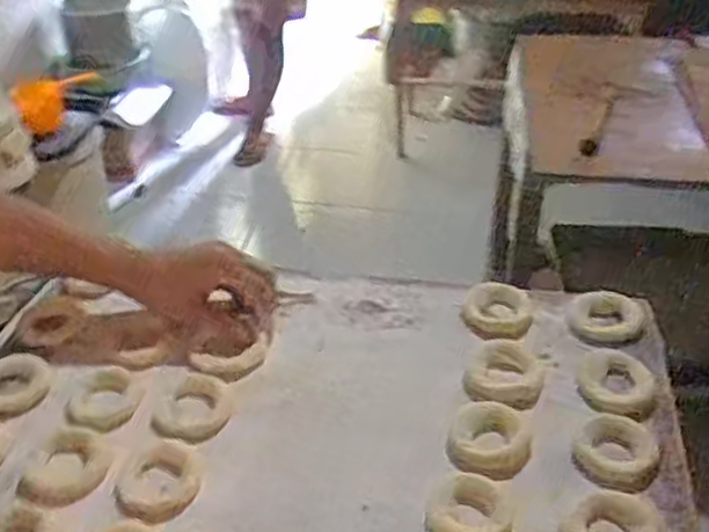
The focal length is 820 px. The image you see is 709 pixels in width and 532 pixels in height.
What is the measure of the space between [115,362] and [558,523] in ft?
1.340

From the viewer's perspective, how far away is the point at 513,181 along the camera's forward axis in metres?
1.695

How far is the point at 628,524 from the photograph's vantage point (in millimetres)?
598

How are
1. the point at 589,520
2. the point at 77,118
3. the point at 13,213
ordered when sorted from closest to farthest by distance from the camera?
the point at 589,520 < the point at 13,213 < the point at 77,118

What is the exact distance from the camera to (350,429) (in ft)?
2.288

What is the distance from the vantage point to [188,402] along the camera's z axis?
704 mm

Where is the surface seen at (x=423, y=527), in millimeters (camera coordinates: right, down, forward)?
(50, 191, 601)

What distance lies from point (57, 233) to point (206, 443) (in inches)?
10.40

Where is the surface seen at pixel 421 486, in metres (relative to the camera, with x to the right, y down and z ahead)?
(0.051, 0.169, 0.632)

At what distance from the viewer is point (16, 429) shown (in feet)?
2.233

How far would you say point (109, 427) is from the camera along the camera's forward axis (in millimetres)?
687

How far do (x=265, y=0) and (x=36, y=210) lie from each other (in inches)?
85.78

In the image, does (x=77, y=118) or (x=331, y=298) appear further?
(x=77, y=118)

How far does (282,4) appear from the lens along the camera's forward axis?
2786 mm

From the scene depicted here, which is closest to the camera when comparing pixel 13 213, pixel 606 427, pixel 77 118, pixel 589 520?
pixel 589 520

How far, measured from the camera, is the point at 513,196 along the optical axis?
1738mm

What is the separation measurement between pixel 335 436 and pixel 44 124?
226.6 cm

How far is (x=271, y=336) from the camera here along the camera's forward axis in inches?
30.16

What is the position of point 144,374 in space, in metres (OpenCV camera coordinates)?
(-0.188, 0.097, 0.732)

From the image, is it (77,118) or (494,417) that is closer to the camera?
(494,417)

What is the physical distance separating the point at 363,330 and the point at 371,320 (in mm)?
16

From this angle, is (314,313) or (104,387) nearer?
(104,387)

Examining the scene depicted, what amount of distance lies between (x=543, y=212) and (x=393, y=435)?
1.234 metres
